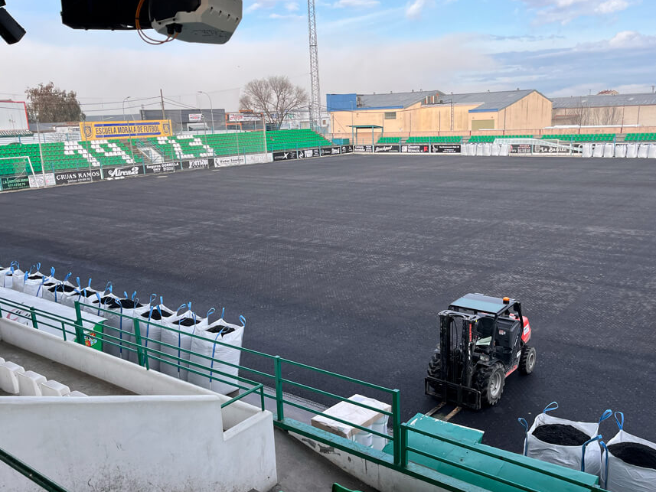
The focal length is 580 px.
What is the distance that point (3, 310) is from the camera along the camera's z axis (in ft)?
35.1

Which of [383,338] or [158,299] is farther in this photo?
[158,299]

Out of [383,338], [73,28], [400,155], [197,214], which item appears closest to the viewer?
[73,28]

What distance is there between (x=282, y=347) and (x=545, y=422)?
19.2 ft

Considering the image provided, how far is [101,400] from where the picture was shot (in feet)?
18.3

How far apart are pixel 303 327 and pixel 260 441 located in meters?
5.90

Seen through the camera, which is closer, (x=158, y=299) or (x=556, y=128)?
(x=158, y=299)

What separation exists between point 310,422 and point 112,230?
17.4m

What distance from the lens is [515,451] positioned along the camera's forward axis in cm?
792

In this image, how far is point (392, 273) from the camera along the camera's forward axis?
1646 centimetres

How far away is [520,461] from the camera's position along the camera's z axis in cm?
591

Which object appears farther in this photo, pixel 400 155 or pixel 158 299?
pixel 400 155

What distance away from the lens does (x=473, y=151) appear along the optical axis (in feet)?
189

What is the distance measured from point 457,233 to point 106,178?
31449mm

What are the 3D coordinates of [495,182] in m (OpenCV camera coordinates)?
(10.30, -3.90, 35.26)

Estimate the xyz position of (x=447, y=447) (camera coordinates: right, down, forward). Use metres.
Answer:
(1.40, 2.36, 6.68)

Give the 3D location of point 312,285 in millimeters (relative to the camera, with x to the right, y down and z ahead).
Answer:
(-414, 1082, 15618)

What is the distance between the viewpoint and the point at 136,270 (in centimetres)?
1736

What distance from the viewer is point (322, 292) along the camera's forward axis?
49.1 ft

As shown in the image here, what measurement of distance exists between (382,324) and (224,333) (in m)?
4.13

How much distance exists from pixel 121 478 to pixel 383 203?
77.6 ft

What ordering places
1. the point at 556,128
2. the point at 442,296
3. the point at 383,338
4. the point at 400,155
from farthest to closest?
the point at 556,128, the point at 400,155, the point at 442,296, the point at 383,338

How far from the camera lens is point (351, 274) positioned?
16.5m
